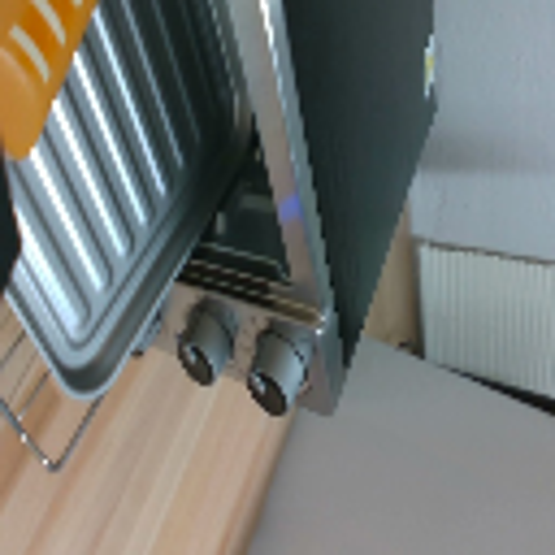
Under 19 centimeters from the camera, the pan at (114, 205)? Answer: no
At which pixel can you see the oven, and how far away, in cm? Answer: (349, 153), 32.8 centimeters
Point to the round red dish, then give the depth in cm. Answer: The camera can't see the round red dish from here.
